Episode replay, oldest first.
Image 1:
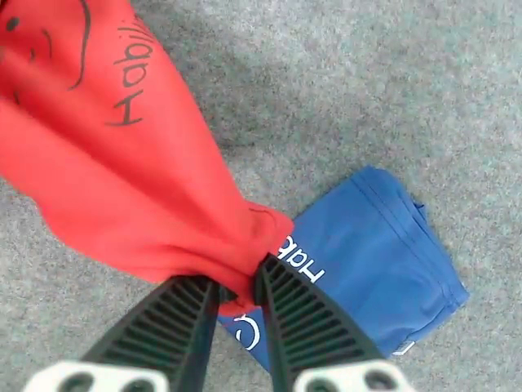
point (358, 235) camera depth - 26.8 centimeters
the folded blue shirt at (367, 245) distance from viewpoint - 27.2 centimeters
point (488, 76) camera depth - 30.5 centimeters
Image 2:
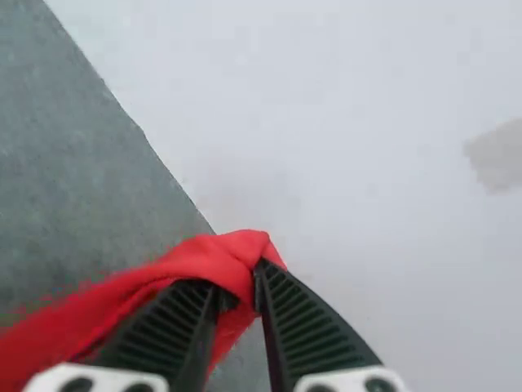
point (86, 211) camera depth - 42.9 centimeters
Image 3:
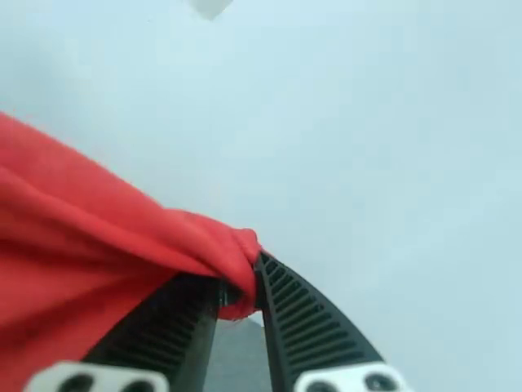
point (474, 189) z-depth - 55.6 centimeters
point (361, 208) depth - 58.8 centimeters
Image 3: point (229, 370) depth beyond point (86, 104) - 9.0 centimeters
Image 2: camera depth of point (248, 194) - 52.7 centimeters
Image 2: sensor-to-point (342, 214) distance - 50.1 centimeters
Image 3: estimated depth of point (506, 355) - 61.8 centimeters
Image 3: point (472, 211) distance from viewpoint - 56.9 centimeters
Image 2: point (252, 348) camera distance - 47.7 centimeters
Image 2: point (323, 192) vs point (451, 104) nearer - Point (451, 104)
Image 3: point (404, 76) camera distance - 49.9 centimeters
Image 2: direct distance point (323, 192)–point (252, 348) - 22.5 centimeters
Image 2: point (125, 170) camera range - 49.9 centimeters
